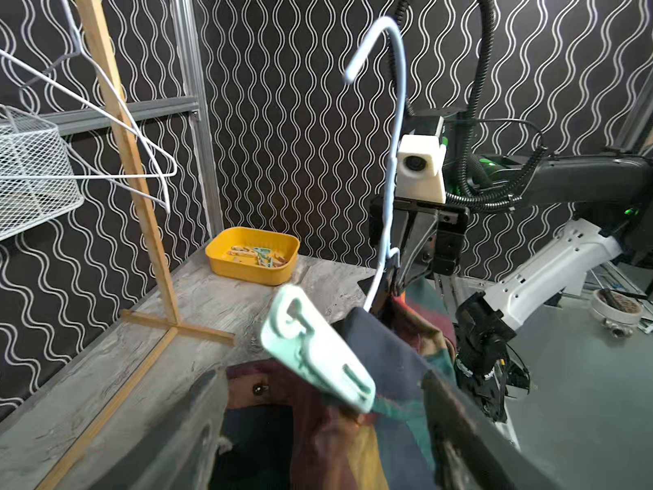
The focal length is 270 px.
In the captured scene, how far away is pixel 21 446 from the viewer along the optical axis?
41.7 centimetres

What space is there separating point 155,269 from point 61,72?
353 millimetres

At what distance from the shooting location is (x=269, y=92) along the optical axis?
2.300 ft

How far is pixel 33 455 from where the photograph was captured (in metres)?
0.411

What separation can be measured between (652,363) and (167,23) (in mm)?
1312

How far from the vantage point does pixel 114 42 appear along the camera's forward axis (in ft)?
1.762

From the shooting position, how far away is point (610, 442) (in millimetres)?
469

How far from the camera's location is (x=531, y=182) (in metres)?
0.327

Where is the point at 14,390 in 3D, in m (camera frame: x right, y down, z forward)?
(-0.519, 0.225, 0.466)

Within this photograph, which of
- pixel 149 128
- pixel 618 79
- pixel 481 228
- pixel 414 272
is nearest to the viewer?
pixel 414 272

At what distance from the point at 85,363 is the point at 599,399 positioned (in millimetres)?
970

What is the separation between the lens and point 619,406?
1.704 ft

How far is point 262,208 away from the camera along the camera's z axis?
2.908ft

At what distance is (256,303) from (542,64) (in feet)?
2.558

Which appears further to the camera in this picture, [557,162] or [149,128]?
[149,128]

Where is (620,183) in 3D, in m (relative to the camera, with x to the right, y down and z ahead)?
(0.367, -0.072, 0.338)

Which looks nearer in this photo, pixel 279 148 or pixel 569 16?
pixel 569 16

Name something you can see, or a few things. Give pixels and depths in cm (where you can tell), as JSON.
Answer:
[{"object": "mint clothespin", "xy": [317, 360]}, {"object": "yellow tray", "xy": [236, 271], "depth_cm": 73.1}, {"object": "wooden rack", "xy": [132, 170]}]
